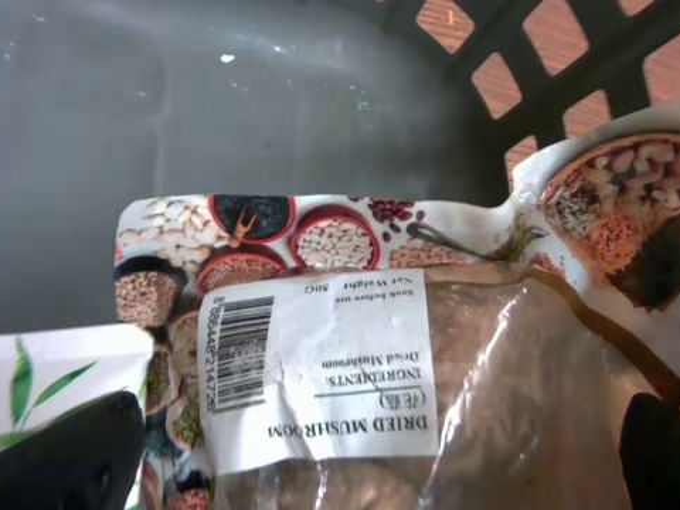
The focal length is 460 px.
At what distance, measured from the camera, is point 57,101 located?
0.396 feet

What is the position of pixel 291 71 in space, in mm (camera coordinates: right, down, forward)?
(-14, -55, 140)

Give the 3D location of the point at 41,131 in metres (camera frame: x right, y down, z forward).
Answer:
(-0.073, -0.031, 0.118)

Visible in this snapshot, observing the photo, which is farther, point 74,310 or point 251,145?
point 251,145

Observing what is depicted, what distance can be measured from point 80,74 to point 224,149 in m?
0.040

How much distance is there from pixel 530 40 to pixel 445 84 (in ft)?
0.101

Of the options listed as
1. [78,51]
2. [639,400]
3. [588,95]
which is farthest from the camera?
[78,51]

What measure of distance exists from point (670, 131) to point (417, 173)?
7.0cm

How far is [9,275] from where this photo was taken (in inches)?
4.30

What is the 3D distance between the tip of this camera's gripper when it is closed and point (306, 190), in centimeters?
6.6

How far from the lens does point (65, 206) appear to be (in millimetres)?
116

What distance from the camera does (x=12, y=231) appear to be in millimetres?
111

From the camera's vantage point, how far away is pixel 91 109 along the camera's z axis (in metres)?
0.123

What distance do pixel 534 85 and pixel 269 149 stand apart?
0.074 m

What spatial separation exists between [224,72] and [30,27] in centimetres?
4.7

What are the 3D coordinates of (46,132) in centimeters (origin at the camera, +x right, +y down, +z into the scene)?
(-7.2, -3.0, 11.8)

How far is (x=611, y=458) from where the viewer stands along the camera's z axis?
0.084 metres

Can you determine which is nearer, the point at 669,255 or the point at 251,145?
the point at 669,255

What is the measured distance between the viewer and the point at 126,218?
0.116 m

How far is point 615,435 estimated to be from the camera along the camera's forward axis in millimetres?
84

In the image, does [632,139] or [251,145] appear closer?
[632,139]

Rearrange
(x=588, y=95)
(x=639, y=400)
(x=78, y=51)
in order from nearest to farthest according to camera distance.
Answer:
(x=639, y=400) < (x=588, y=95) < (x=78, y=51)

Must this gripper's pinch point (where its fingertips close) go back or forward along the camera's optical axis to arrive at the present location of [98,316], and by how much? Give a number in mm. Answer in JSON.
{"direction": "forward", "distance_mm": 18}

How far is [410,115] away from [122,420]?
11.3cm

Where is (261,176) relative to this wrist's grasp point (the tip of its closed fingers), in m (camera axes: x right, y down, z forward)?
(-0.028, -0.056, 0.036)

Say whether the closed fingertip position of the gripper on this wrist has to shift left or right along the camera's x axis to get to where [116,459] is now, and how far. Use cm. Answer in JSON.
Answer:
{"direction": "left", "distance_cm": 4.4}

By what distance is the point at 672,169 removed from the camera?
0.084 metres
